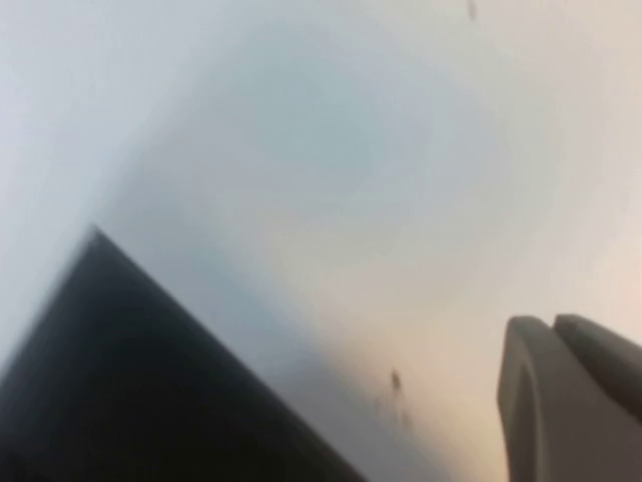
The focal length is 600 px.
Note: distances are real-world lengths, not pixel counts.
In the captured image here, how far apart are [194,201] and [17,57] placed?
87 mm

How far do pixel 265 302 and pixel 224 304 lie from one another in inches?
0.53

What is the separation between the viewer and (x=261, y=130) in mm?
199

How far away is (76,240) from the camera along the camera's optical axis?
204 millimetres

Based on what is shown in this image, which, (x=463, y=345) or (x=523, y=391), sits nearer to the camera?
(x=523, y=391)

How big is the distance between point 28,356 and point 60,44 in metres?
0.110

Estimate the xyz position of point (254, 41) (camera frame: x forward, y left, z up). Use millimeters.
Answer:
(204, 20, 69)

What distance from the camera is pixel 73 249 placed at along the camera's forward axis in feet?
0.670

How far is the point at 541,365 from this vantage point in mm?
94

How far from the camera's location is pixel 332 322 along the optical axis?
0.616 feet

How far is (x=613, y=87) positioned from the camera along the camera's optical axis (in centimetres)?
18.3

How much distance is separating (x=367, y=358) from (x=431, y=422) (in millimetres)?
26

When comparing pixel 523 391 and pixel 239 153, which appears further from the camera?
pixel 239 153

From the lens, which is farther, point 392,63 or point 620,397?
point 392,63

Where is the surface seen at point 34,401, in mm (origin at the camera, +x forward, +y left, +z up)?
(199, 91, -50)

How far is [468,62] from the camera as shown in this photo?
0.624 feet

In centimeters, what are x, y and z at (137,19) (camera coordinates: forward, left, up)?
(21.3, 6.1, 8.0)

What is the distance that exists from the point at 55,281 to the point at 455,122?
0.462 ft

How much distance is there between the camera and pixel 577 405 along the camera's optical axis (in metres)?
0.082

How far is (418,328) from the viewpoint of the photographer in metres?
0.183

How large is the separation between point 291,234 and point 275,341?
3.4cm
